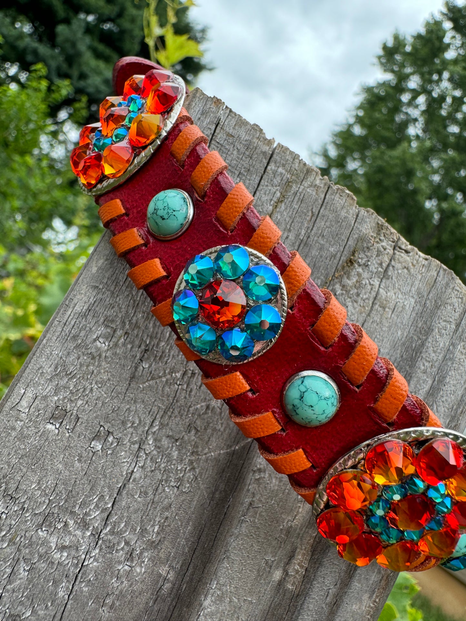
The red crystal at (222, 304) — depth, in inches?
about 3.8 inches
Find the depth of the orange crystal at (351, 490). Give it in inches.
about 3.8 inches
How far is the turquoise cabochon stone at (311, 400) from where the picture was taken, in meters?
about 0.097 meters
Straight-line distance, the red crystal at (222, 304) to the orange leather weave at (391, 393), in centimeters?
about 3.2 centimeters
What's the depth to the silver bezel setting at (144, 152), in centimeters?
about 10.4 centimeters
